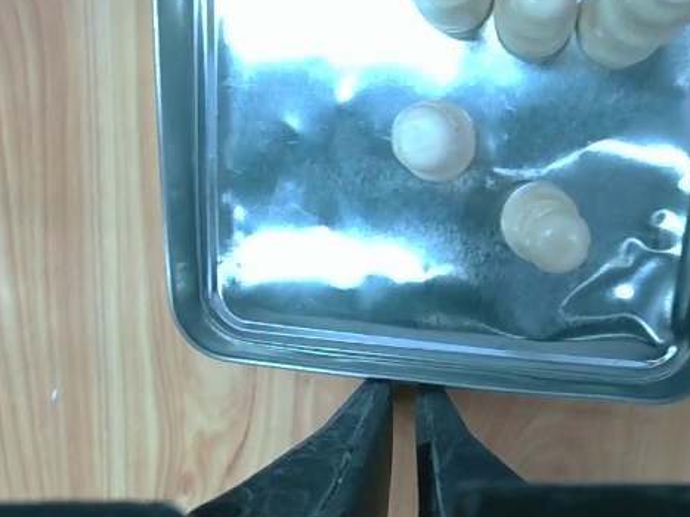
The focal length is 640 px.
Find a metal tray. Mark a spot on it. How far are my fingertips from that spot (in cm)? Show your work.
Where the fingertips would meet: pixel (402, 395), depth ≈ 14.9 cm
Metal tray: pixel (349, 274), depth ≈ 14.4 cm
Forward = object depth - fingertip depth = 14.4 - 14.9 = -0.5 cm
Right of the fingertips ≈ -1.2 cm
Down from the fingertips ≈ -2.8 cm
Total distance = sqrt(forward^2 + right^2 + down^2) = sqrt((-0.5)^2 + (-1.2)^2 + (-2.8)^2) = 3.1 cm
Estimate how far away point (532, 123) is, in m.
0.13
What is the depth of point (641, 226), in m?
0.13
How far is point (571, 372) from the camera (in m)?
0.14
